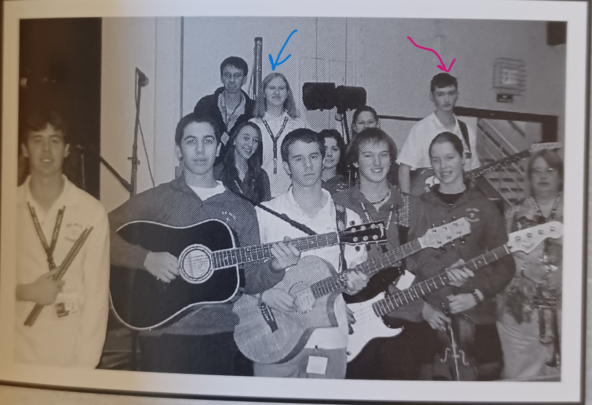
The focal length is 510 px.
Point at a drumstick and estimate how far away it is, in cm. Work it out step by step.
Location: (60, 273)
Endpoints: (26, 326), (91, 226)
Apparent span = √((91 - 26)² + (326 - 226)²) = 119 px
Real span ≈ 39.5 cm
Depth = focal length × real span / apparent span = 510 × 39.5 / 119 = 169.3 cm
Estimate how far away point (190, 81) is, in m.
1.681
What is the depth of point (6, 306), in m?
1.713
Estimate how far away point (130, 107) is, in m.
1.691
